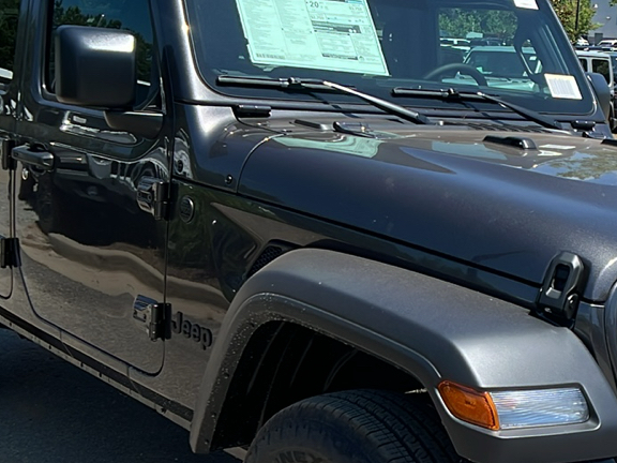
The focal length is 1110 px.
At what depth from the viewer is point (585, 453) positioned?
2127 millimetres

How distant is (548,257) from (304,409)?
0.65m

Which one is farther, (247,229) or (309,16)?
(309,16)

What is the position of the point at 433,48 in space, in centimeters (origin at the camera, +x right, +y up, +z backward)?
(43, 62, -383)

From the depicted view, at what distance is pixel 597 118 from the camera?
4027mm

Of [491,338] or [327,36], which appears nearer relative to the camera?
[491,338]

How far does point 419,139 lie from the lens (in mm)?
3192

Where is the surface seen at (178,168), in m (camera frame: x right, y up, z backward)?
(-0.37, 0.18, -3.31)

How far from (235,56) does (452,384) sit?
161 cm

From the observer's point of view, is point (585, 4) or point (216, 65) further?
point (585, 4)

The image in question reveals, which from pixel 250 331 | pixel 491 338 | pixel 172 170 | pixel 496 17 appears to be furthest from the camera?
pixel 496 17

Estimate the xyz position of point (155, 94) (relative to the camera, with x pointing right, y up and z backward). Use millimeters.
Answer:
(-444, 400, -3424)

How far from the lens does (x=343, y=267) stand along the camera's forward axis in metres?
2.58

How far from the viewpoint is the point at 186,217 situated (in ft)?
10.7

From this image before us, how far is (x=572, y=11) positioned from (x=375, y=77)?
44.6 meters

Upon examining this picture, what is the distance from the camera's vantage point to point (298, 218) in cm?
287

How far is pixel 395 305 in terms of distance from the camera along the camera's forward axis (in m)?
2.33

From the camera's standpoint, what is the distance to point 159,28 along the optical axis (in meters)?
3.44

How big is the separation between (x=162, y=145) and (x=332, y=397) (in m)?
1.18

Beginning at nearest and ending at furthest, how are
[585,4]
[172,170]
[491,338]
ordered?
[491,338], [172,170], [585,4]

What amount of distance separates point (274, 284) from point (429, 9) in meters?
1.60

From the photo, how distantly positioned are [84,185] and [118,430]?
60.3 inches

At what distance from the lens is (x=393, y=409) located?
237 cm
